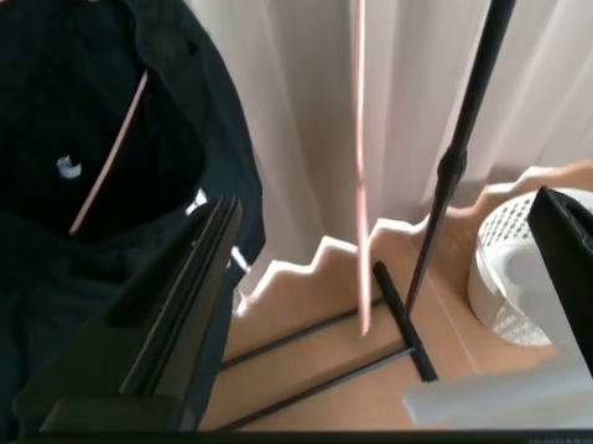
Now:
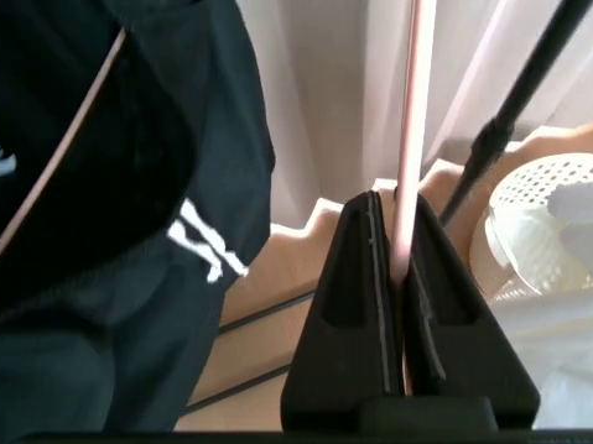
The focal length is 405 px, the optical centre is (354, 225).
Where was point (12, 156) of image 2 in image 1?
[79, 164]
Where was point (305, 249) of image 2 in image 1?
[311, 284]
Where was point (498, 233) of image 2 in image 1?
[487, 263]
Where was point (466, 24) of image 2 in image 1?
[443, 76]
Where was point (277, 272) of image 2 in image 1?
[284, 307]
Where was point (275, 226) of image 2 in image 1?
[282, 264]
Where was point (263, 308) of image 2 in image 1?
[270, 341]
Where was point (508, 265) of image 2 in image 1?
[497, 292]
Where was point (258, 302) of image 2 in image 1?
[265, 336]
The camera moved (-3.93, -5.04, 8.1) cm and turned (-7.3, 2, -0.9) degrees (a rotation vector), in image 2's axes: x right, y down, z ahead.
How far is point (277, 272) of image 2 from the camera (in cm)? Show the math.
In image 1: (284, 307)
Lens distortion: small
Corrected for the turn = (284, 307) rotated by (7.3, -2, 0.9) degrees = (270, 254)
Shift in y = 254 - 272 = -18 px
Pixels from centre = 254 - 225 = 29 px
Depth = (focal length × move down - pixels from centre × move ahead) / shift = (405 × (-5.04) - 29 × 8.1) / (-18) = (-2041.2 - 234.9) / (-18) = -2276.1 / (-18) = 126.4 cm
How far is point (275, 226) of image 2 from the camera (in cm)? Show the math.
In image 1: (282, 264)
Lens distortion: small
Corrected for the turn = (282, 264) rotated by (7.3, -2, 0.9) degrees = (267, 211)
Shift in y = 211 - 226 = -15 px
Pixels from centre = 211 - 225 = -14 px
Depth = (focal length × move down - pixels from centre × move ahead) / shift = (405 × (-5.04) - (-14) × 8.1) / (-15) = (-2041.2 - (-113.4)) / (-15) = -1927.8 / (-15) = 128.5 cm
